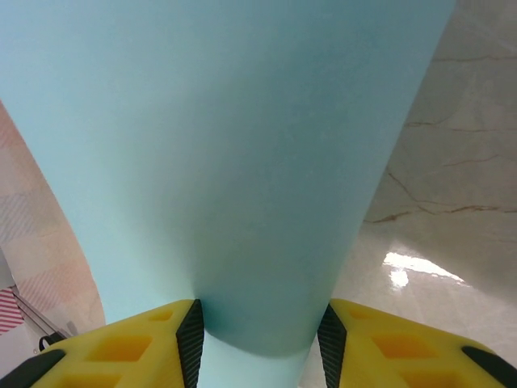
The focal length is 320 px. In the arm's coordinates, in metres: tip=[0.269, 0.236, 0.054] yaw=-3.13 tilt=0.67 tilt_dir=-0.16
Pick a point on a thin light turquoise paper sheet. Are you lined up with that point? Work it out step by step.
Thin light turquoise paper sheet: pixel (211, 139)
Where the gripper would land if it went straight down: (286, 291)
Offset right in the picture ≈ -0.029 m
Offset up in the picture ≈ 0.047 m
Picture right, in the arm's axes = (cos(yaw), sin(yaw)) = (cos(-3.13), sin(-3.13)) = (-1.000, -0.012)
Picture up, in the arm's axes = (-sin(yaw), cos(yaw)) = (0.012, -1.000)
Move = offset right * picture right + offset up * picture up = -0.029 * (-1.000, -0.012) + 0.047 * (0.012, -1.000) = (0.030, -0.047) m
Target = tip + move = (0.269, 0.236) + (0.030, -0.047) = (0.299, 0.189) m
Length of the move = sqrt(0.030^2 + (-0.047)^2) = 0.056 m
Lined up (within 0.02 m)? 0.056 >= 0.02, so no
